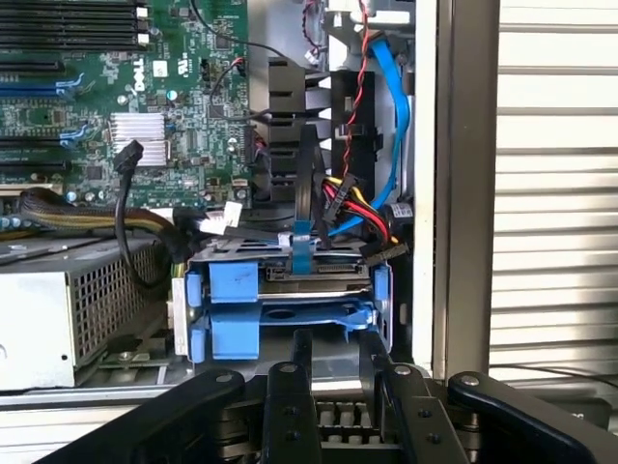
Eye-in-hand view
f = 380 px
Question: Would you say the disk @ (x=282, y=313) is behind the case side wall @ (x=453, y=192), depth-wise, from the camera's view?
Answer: Yep.

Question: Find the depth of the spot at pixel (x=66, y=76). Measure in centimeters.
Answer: 32.2 centimeters.

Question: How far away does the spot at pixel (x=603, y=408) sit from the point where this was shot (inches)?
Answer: 16.4 inches.

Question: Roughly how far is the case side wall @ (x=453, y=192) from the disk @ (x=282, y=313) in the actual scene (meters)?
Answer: 0.133 meters.

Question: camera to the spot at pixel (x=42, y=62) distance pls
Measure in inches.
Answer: 12.5 inches.

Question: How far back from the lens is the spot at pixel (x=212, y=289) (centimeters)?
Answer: 21.2 centimeters.

